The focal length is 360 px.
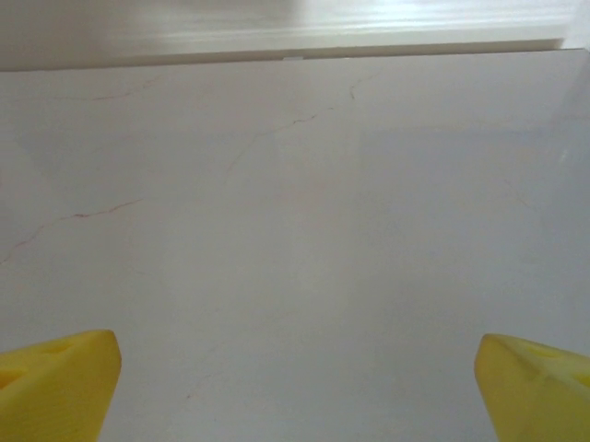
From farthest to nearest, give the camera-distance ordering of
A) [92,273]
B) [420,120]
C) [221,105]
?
[221,105] → [420,120] → [92,273]

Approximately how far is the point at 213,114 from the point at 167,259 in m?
0.162

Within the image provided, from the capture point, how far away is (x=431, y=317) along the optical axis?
19.6cm

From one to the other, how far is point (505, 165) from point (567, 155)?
50mm

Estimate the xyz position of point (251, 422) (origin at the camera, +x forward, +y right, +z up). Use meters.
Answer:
(0.168, -0.020, -0.094)

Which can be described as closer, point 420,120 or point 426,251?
point 426,251

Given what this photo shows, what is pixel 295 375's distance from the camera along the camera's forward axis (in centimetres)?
18.1

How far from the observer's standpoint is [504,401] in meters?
0.083

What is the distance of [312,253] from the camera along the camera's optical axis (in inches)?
8.98

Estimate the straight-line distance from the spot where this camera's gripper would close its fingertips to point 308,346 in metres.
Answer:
0.101

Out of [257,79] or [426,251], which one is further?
[257,79]

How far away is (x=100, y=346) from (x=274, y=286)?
13.3 centimetres

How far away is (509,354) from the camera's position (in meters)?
0.080

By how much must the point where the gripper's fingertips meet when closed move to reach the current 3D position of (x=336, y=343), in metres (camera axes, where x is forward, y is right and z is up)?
(0.096, 0.021, -0.030)

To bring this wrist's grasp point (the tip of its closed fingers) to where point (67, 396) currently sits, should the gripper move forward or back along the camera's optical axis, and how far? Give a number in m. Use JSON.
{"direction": "back", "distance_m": 0.019}

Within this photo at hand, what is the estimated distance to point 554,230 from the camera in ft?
0.745

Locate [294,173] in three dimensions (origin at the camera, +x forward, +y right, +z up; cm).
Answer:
(27.7, 0.1, 3.6)

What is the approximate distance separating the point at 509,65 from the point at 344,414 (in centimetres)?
36.9

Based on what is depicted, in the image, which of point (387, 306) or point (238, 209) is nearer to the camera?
point (387, 306)

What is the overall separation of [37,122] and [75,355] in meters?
0.362

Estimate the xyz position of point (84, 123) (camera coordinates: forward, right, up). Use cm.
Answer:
(34.3, -19.9, 9.3)

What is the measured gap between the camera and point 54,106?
368mm

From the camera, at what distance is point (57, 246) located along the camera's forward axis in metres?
0.246

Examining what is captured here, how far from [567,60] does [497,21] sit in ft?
0.273

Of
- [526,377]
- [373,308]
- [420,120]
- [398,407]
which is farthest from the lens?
[420,120]

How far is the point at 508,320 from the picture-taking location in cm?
19.1

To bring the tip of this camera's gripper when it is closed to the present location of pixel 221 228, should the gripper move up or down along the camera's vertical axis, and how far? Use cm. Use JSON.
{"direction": "up", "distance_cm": 2.8}
